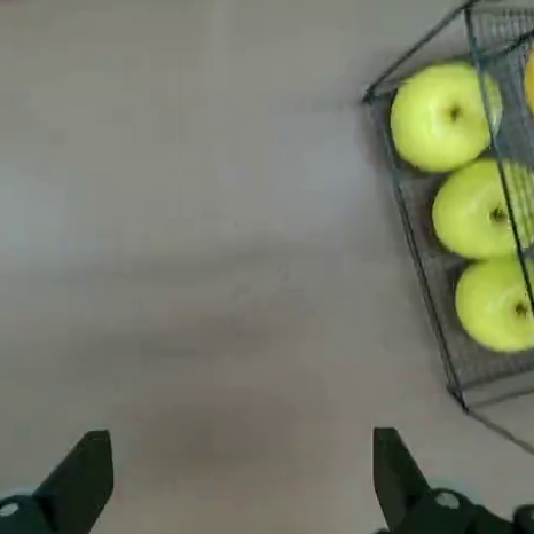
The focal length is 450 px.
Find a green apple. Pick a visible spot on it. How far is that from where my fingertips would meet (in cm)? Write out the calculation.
Where the fingertips would meet: at (246, 432), depth ≈ 15.6 cm
Green apple: at (441, 132), depth ≈ 44.7 cm
Ahead = object depth - fingertip depth = 44.7 - 15.6 = 29.1 cm
Right of the fingertips ≈ 18.1 cm
Down from the fingertips ≈ -20.1 cm
Straight-line distance = sqrt(ahead^2 + right^2 + down^2) = sqrt(29.1^2 + 18.1^2 + (-20.1)^2) = 39.7 cm
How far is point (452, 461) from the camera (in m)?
0.61
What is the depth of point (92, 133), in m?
0.57
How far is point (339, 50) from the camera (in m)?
0.54
